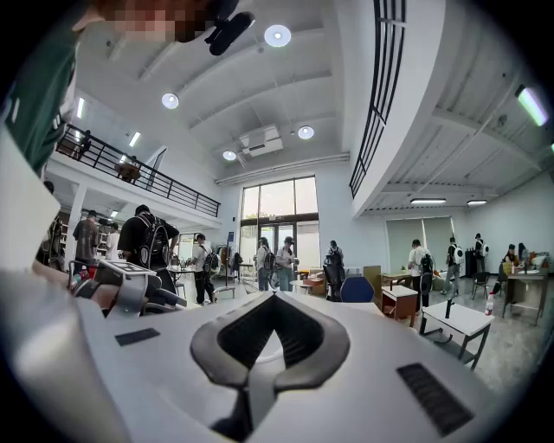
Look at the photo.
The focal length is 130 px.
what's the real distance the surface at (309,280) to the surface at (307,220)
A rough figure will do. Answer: about 316 cm
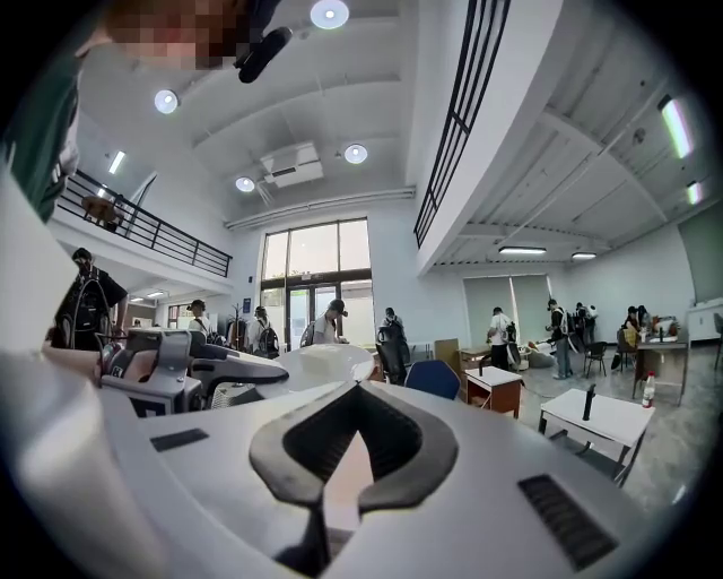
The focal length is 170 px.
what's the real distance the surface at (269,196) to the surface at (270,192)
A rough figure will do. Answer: about 28 cm
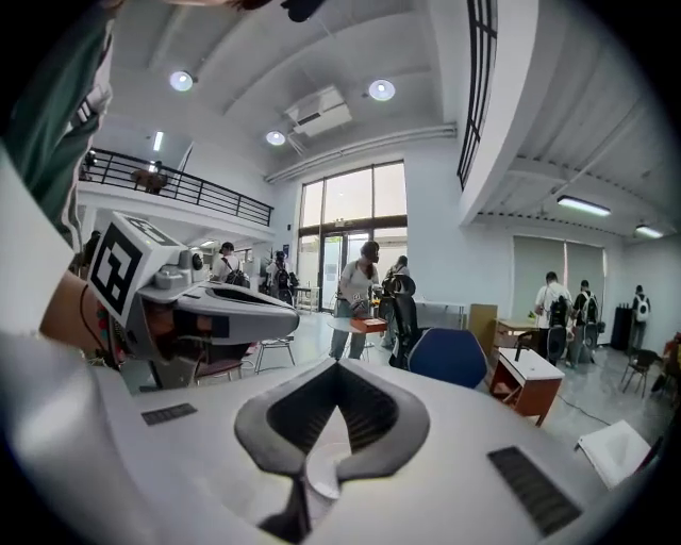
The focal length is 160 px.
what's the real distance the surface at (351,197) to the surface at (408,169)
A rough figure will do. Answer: about 170 cm
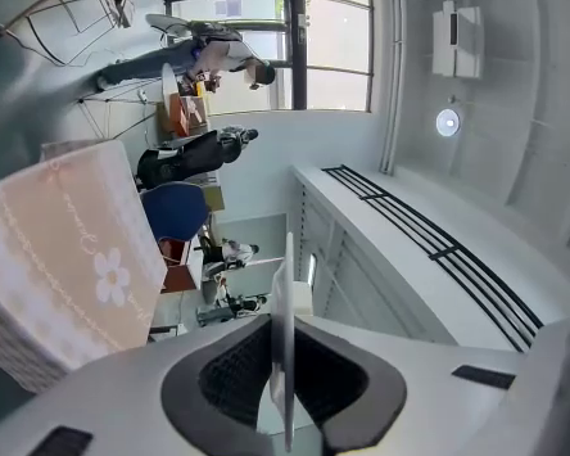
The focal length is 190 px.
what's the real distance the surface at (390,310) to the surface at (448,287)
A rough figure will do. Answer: about 80 cm
